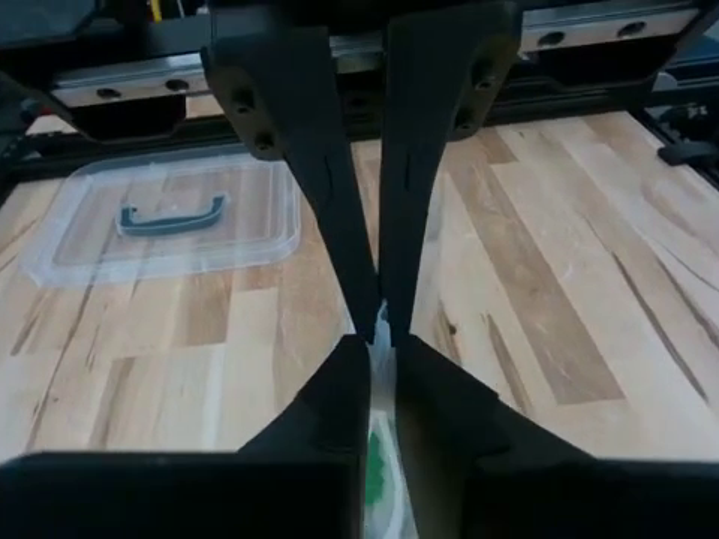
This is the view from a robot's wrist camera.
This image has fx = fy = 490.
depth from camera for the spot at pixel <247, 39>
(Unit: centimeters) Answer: 10.7
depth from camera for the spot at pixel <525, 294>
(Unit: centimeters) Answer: 38.7
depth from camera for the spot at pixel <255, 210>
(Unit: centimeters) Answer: 47.9
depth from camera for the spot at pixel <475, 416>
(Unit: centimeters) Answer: 6.8
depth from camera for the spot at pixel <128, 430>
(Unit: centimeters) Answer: 31.1
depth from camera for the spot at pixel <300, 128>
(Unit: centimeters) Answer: 11.5
